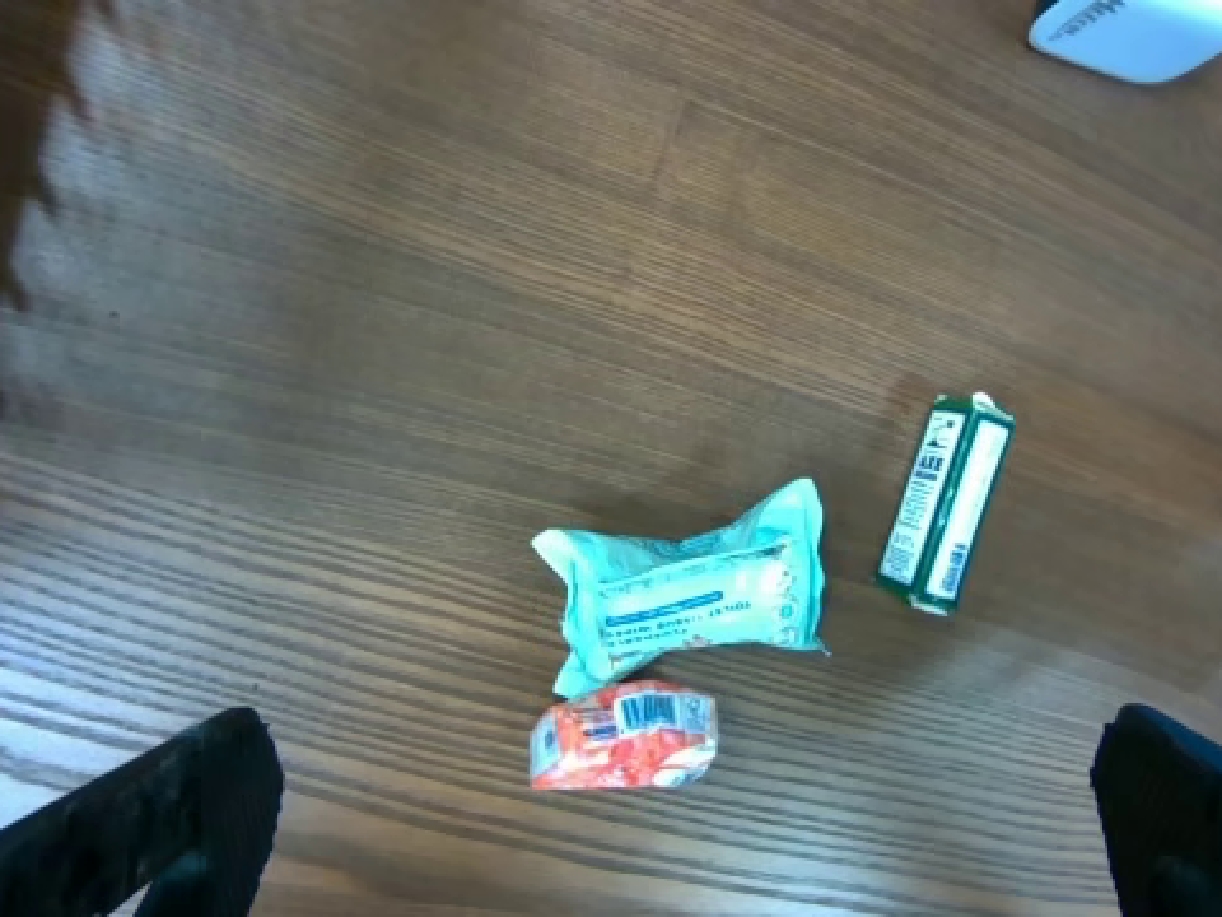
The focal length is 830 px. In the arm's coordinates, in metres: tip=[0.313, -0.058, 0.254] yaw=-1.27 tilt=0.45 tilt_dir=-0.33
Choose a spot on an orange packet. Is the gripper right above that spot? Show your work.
Orange packet: pixel (630, 737)
Where the gripper would land: (519, 479)
Offset right in the picture ≈ 0.038 m
Offset up in the picture ≈ -0.100 m
Picture right, in the arm's axes = (cos(yaw), sin(yaw)) = (cos(-1.27), sin(-1.27)) = (0.296, -0.955)
Picture up, in the arm's axes = (-sin(yaw), cos(yaw)) = (0.955, 0.296)
Move = offset right × picture right + offset up × picture up = 0.038 × (0.296, -0.955) + (-0.100) × (0.955, 0.296) = (-0.084, -0.066) m
Goal = tip + move = (0.313, -0.058) + (-0.084, -0.066) = (0.229, -0.124) m
Length of the move = √((-0.084)² + (-0.066)²) = 0.107 m
Lined up (within 0.02 m)? 0.107 ≥ 0.02, so no
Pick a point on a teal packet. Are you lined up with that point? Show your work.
Teal packet: pixel (721, 587)
Where the gripper would land: (519, 479)
Offset right in the picture ≈ 0.076 m
Offset up in the picture ≈ -0.040 m
Picture right, in the arm's axes = (cos(yaw), sin(yaw)) = (cos(-1.27), sin(-1.27)) = (0.296, -0.955)
Picture up, in the arm's axes = (-sin(yaw), cos(yaw)) = (0.955, 0.296)
Move = offset right × picture right + offset up × picture up = 0.076 × (0.296, -0.955) + (-0.040) × (0.955, 0.296) = (-0.016, -0.084) m
Goal = tip + move = (0.313, -0.058) + (-0.016, -0.084) = (0.297, -0.142) m
Length of the move = √((-0.016)² + (-0.084)²) = 0.086 m
Lined up (within 0.02 m)? 0.086 ≥ 0.02, so no
